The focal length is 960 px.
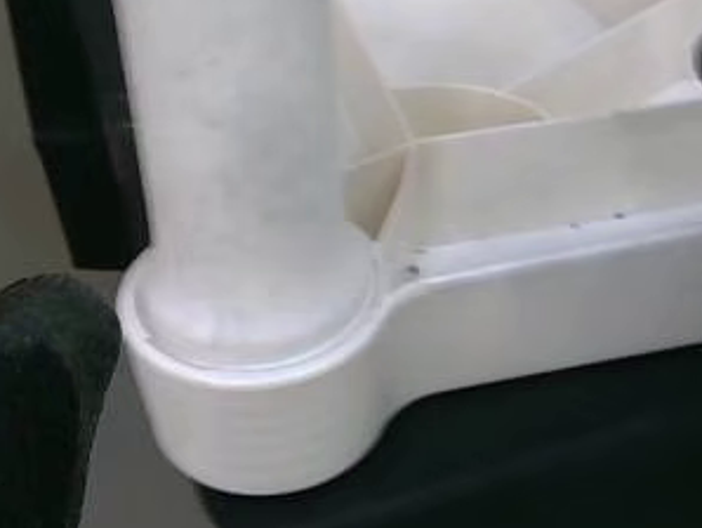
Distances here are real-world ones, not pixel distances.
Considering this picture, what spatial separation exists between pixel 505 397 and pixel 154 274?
9.8 cm

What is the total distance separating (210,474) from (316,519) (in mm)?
27

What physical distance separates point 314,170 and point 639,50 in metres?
0.170

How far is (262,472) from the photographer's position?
0.220 metres

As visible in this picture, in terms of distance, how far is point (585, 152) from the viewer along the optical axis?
23.1 centimetres

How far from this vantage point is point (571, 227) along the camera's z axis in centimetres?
24.1

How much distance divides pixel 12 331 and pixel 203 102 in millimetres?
96

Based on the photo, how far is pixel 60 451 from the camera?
84 mm

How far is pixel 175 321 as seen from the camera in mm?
203

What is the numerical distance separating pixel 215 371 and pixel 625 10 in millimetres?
235

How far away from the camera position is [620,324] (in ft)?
0.815

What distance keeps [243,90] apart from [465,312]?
9.0 cm

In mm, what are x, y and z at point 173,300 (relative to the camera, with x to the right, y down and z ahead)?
(-37, 8, 203)

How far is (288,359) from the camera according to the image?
8.10 inches

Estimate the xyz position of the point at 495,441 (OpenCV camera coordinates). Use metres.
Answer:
(0.036, 0.044, 0.239)

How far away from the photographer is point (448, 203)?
0.232 m

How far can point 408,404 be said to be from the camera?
24.8 cm

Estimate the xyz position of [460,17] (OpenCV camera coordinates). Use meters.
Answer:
(0.042, -0.094, 0.360)
